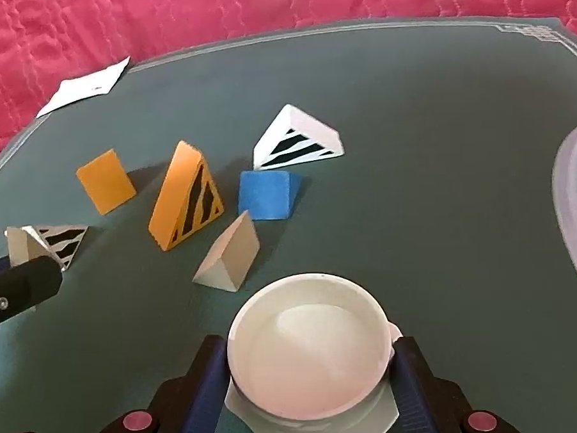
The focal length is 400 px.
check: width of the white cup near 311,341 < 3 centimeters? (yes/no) No.
